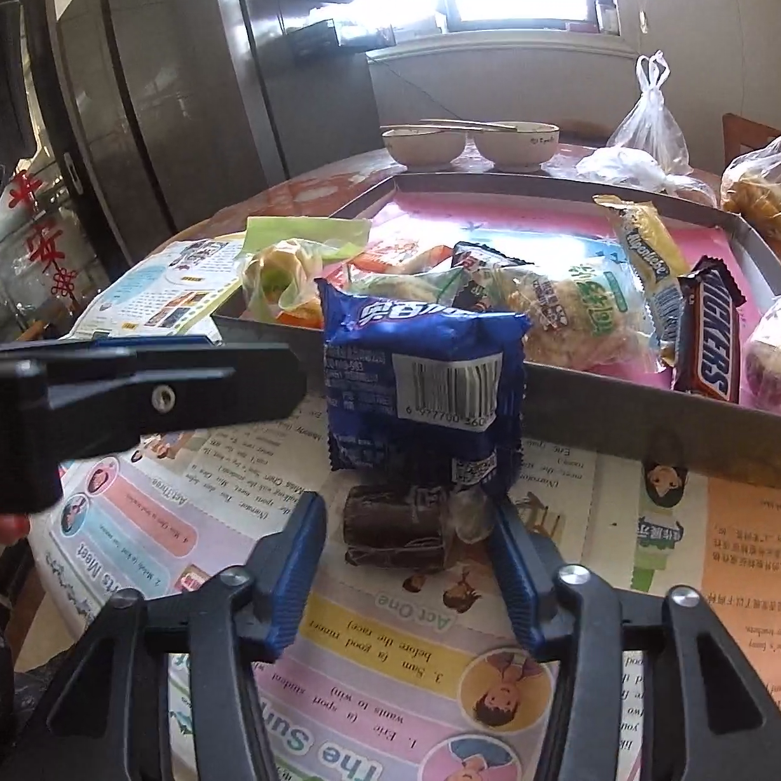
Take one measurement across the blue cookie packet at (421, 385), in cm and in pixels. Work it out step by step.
Real size ≈ 6.1 cm
Edges: (325, 378), (523, 394)
Size in pixels = √((523 - 325)² + (394 - 378)²) = 199 px
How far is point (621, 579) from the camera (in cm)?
10.3
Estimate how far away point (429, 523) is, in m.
0.110
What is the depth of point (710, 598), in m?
0.088
